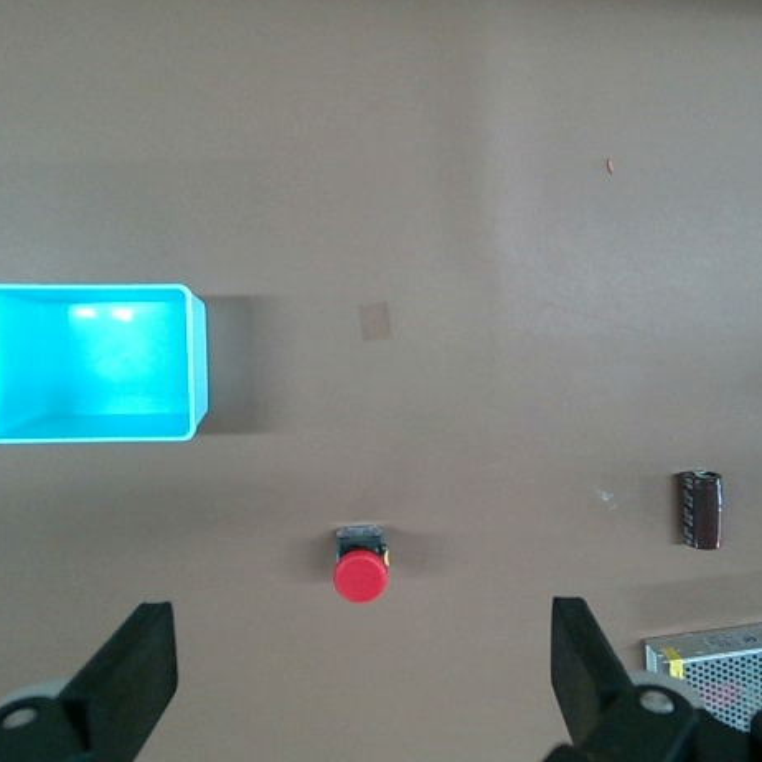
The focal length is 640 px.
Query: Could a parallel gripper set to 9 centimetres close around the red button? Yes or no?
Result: Yes
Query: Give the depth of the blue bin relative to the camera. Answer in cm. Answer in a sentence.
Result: The camera is 50.0 centimetres from the blue bin.
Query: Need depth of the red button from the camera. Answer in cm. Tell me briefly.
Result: Roughly 45.7 centimetres from the viewpoint.
